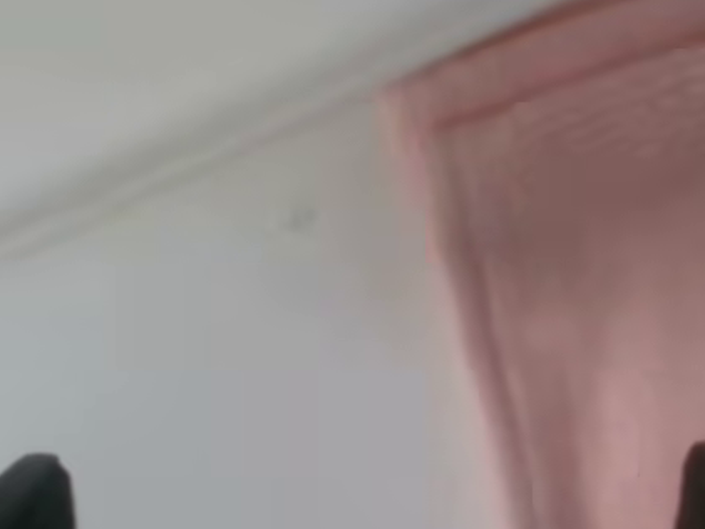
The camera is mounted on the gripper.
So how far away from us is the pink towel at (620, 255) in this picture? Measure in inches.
6.6 inches
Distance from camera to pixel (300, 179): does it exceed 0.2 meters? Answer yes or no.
no
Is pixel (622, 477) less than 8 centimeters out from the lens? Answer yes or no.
no
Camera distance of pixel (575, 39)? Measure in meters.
0.156 meters
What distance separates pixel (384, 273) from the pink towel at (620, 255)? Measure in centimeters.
3.9 centimeters
